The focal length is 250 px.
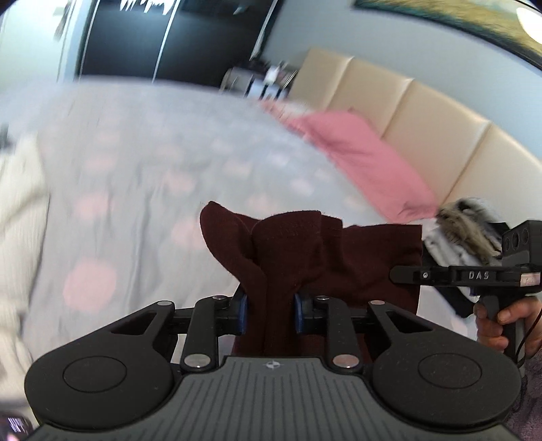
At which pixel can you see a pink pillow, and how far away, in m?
(366, 163), 0.911 m

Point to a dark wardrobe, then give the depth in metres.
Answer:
(163, 41), 1.668 metres

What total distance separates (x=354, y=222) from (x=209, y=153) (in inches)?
15.98

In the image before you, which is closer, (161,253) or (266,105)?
(161,253)

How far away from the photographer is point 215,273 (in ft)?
1.06

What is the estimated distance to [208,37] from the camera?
6.019ft

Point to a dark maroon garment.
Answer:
(305,258)

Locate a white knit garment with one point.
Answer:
[17,221]

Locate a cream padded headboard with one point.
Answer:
(423,115)

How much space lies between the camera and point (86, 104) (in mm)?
636

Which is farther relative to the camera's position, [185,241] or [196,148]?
[196,148]

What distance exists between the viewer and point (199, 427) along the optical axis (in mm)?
38

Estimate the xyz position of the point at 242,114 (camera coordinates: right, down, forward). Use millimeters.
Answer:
(-141, -515, 1093)

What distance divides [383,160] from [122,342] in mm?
1017

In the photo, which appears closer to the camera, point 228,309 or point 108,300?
point 228,309

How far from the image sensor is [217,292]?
0.988ft

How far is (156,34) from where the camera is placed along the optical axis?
159.7cm

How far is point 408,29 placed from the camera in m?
0.98

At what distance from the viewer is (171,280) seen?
28.6cm

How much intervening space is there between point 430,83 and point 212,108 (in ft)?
3.62

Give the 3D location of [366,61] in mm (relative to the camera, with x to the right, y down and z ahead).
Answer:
(588, -1034, 1273)

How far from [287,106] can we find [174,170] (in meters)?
1.07
